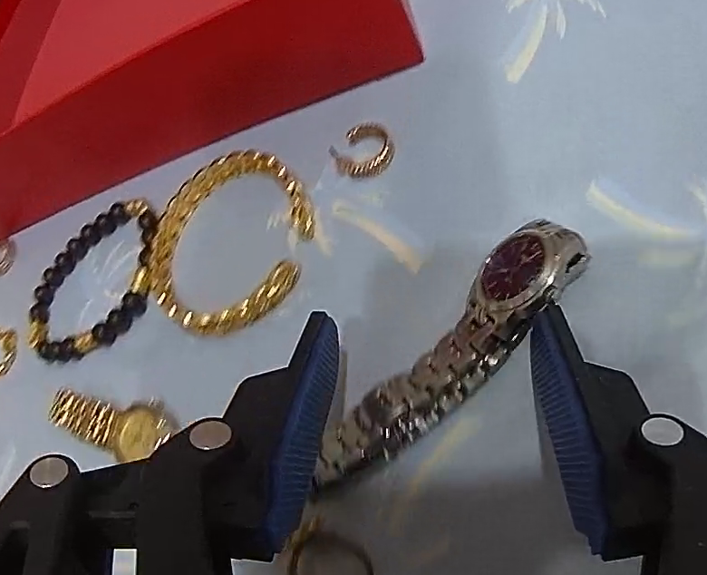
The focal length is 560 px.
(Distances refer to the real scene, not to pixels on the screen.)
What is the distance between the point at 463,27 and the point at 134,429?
6.38 inches

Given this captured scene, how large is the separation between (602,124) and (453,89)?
0.047m

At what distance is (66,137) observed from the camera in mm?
175

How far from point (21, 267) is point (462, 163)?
192 mm

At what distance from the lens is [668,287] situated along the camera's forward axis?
11.5cm

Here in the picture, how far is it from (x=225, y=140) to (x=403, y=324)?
0.317ft

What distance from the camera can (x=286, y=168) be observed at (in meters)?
0.174

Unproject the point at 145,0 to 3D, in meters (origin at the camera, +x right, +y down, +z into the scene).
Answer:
(-0.122, -0.151, 0.267)

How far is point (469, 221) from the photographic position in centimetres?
14.4

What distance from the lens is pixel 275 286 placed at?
157mm

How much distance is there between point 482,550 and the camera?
11.0cm

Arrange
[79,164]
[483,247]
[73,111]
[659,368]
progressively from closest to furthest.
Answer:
[659,368], [483,247], [73,111], [79,164]

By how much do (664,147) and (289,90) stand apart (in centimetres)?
11.5

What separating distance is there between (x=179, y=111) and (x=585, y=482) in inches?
6.25

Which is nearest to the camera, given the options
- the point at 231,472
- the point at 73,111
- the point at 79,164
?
the point at 231,472

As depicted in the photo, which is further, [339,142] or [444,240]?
[339,142]

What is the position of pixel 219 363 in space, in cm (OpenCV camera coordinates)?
(-3.8, 2.2, 15.7)

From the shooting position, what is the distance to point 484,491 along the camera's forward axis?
0.115m

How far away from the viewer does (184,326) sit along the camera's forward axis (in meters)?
0.167

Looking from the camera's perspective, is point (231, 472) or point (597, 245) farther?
point (597, 245)

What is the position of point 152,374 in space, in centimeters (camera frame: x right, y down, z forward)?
(-6.2, 2.8, 16.5)

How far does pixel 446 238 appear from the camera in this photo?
0.144m

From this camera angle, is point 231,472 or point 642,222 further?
point 642,222
